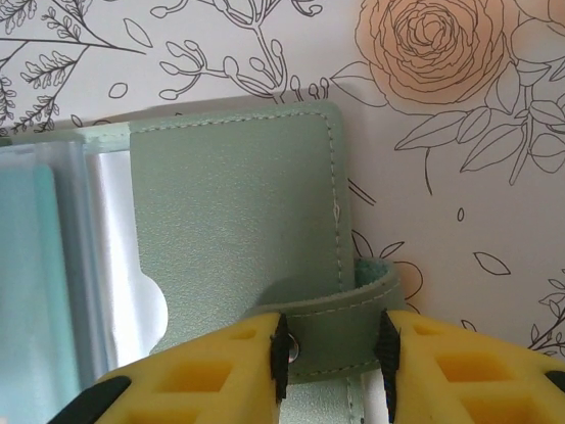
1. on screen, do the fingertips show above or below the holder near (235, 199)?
The fingertips appear below the holder near (235, 199) in the image.
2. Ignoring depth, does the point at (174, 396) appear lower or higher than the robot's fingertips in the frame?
The point at (174, 396) is lower in the frame.
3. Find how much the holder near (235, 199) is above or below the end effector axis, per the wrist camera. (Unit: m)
A correction of 0.022 metres up.
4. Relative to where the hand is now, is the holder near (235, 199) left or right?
For the holder near (235, 199), it's left.
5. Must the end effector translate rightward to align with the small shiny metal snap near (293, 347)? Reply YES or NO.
NO
